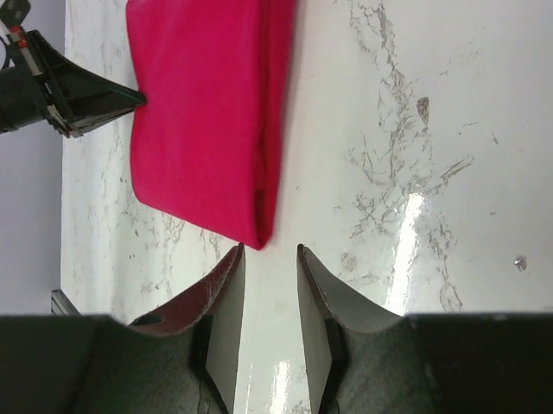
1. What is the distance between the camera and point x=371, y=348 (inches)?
About 1.8 inches from the camera.
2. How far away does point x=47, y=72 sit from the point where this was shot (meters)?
Looks like 0.345 meters.
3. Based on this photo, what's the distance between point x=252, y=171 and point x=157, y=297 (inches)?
About 9.5 inches.
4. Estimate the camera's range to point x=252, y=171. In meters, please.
About 0.270 meters.
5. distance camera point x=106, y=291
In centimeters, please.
Close to 53.5 centimeters.
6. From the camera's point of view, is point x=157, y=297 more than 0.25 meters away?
yes
